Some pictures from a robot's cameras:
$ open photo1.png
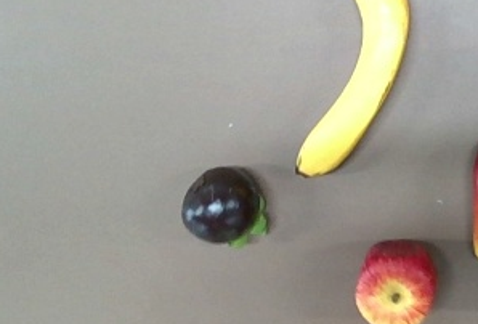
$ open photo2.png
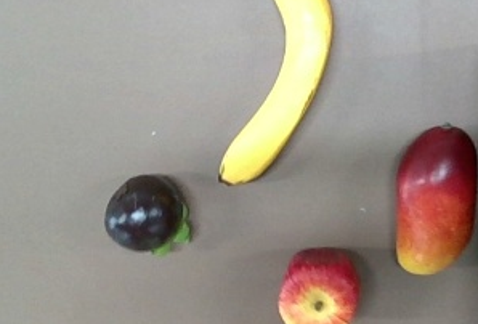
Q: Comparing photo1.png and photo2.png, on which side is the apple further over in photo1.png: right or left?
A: right
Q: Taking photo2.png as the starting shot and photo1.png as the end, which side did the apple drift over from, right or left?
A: left
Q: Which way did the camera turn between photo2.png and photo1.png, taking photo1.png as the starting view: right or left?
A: right
